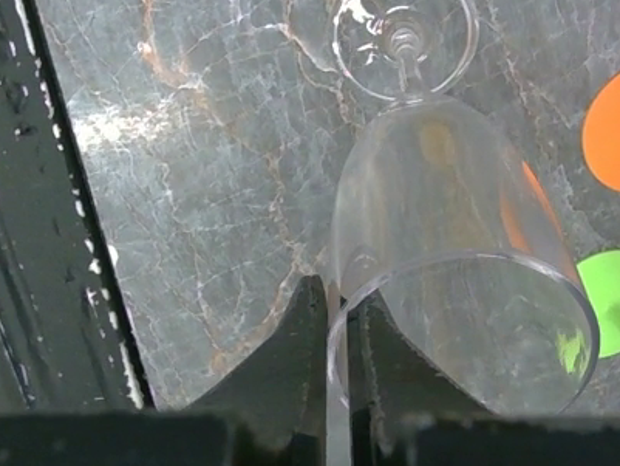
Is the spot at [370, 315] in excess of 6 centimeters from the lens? yes
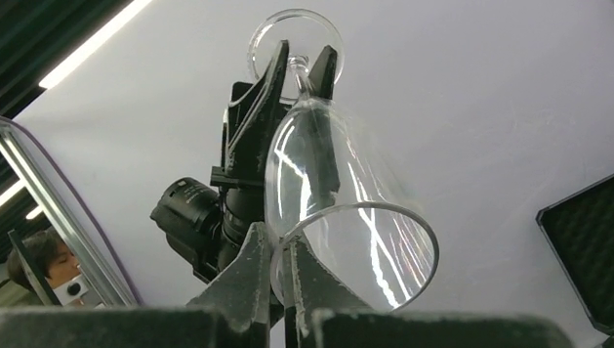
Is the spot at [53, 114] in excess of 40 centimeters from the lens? yes
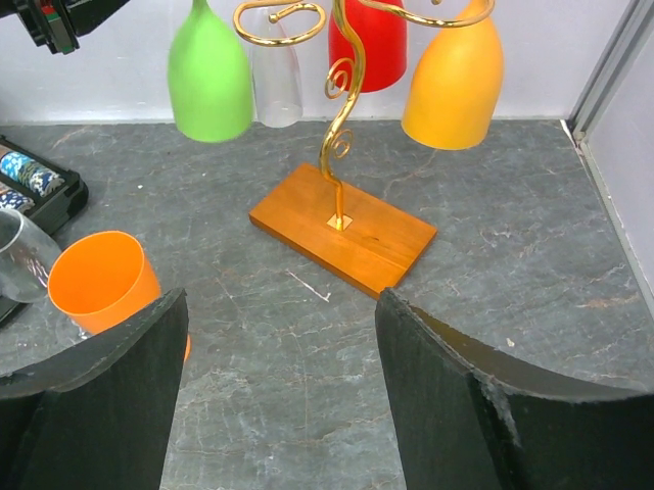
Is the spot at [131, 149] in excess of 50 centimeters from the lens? yes
